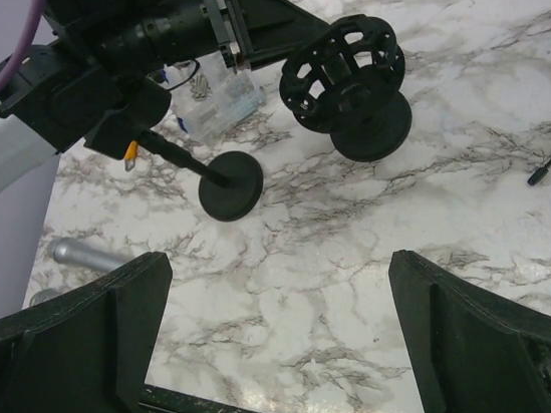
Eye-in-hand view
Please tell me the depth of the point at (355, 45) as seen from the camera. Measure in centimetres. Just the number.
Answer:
31.8
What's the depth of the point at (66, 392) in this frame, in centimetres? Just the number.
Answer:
8.4
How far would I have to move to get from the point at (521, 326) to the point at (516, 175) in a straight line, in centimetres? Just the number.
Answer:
41.8
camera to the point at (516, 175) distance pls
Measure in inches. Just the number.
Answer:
16.7
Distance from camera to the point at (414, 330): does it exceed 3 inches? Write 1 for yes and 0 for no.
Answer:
1
